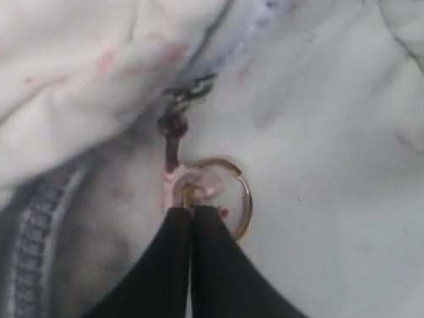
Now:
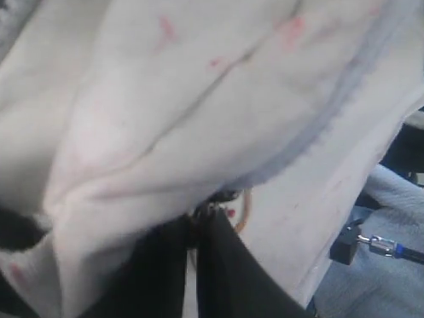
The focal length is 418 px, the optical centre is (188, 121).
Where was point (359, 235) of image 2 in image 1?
out of view
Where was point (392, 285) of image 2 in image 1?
out of view
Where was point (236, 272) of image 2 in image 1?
on the gripper
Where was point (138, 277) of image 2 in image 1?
on the gripper
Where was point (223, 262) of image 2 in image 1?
on the gripper
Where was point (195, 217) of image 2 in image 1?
on the gripper
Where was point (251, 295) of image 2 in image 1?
on the gripper
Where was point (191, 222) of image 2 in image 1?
on the gripper
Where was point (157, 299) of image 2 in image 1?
on the gripper
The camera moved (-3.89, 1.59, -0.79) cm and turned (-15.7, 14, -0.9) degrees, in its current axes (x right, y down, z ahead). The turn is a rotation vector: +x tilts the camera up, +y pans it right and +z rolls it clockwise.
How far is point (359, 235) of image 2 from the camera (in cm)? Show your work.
Same point in image 1: out of view, so can't triangulate
Depth ≈ 75.6 cm
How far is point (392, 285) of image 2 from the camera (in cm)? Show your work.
Same point in image 1: out of view, so can't triangulate
Depth ≈ 73.7 cm
